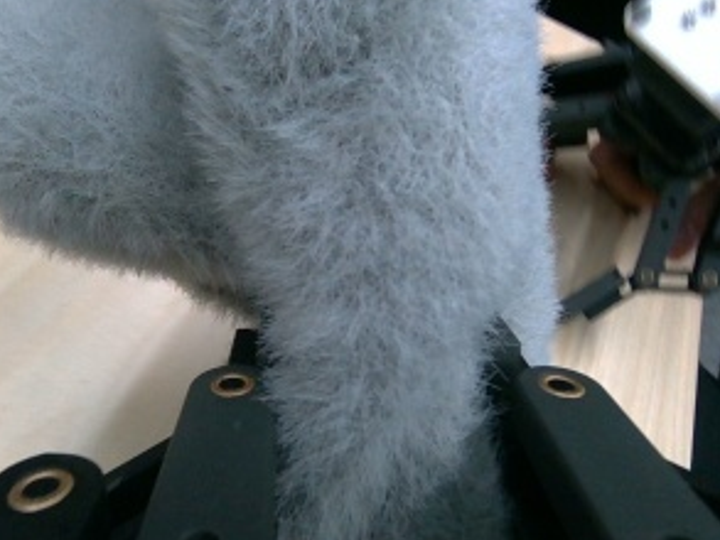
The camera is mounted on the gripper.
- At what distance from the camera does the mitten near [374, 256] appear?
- Roughly 70 millimetres from the viewpoint.
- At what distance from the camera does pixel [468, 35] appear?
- Roughly 70 millimetres from the viewpoint.
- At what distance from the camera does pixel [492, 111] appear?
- Roughly 73 millimetres from the viewpoint.
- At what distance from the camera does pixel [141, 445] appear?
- Roughly 188 millimetres from the viewpoint.
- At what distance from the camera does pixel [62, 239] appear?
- Roughly 84 millimetres from the viewpoint.
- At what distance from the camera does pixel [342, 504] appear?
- Roughly 69 millimetres from the viewpoint.
